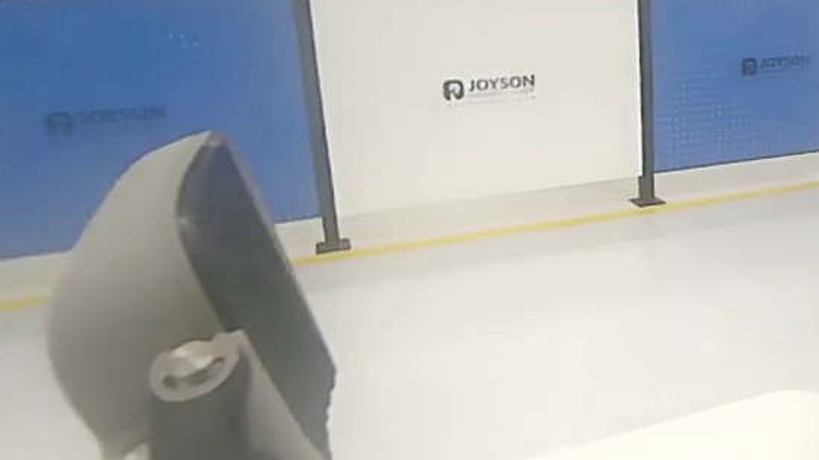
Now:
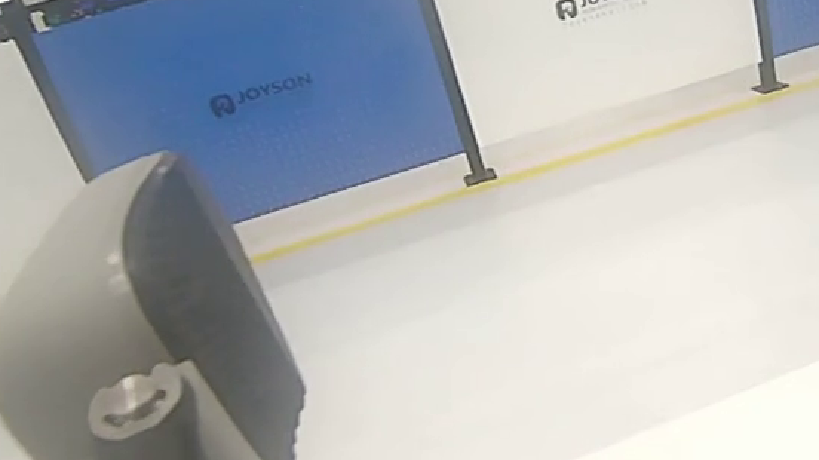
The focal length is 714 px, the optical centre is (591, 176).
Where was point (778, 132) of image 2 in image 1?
[649, 244]
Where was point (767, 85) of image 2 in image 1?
[645, 198]
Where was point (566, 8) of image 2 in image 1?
[452, 89]
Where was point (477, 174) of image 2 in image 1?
[330, 242]
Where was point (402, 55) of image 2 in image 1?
[279, 108]
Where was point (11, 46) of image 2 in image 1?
out of view
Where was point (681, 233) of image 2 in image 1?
[526, 334]
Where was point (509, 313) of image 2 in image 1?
hidden
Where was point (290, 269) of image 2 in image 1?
hidden
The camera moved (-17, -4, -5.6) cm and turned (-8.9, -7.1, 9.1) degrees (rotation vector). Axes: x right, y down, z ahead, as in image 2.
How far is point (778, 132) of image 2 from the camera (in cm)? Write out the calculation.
In image 1: (649, 244)
Lens distortion: small
Corrected for the turn = (649, 244) rotated by (8.9, 7.1, -9.1) degrees = (740, 116)
Parallax in x = 740 - 778 = -38 px
Pixels from centre = 740 - 591 = 149 px
Depth = (focal length * move right - pixels from centre * move ahead) / parallax = (714 * (-17) - 149 * (-5.6)) / (-38) = (-12138 - (-834.4)) / (-38) = -11303.6 / (-38) = 297.5 cm
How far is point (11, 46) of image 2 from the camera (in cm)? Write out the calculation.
In image 1: out of view, so can't triangulate
Depth by eye ~ 243.5 cm
